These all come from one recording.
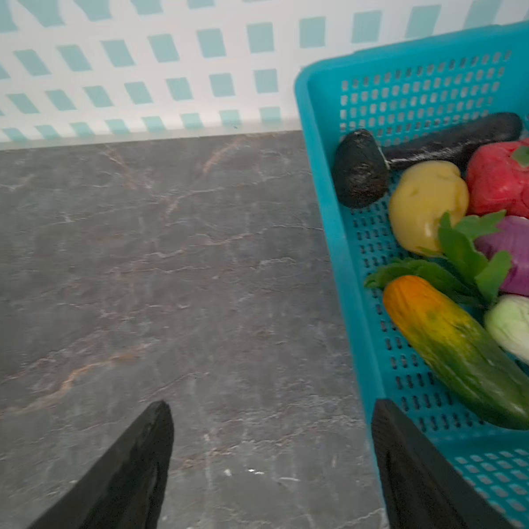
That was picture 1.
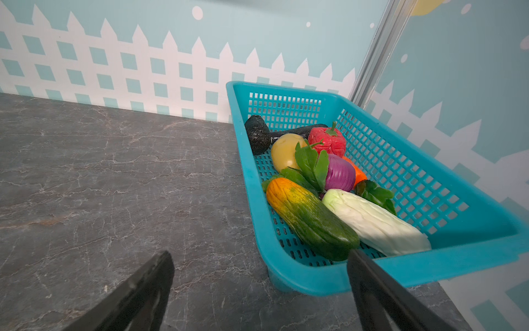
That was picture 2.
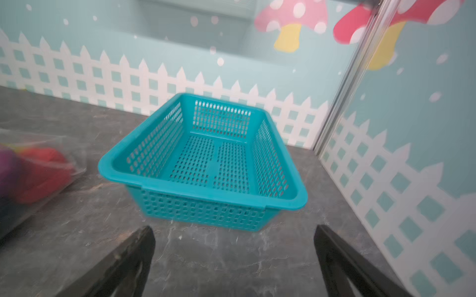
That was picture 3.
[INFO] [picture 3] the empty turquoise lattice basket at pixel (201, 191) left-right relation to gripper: Left.
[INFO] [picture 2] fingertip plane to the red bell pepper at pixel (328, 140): 235mm.
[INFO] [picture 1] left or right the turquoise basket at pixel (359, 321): Right.
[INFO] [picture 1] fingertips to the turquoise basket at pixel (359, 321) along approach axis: 79mm.
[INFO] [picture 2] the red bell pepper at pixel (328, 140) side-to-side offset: 121mm to the right.
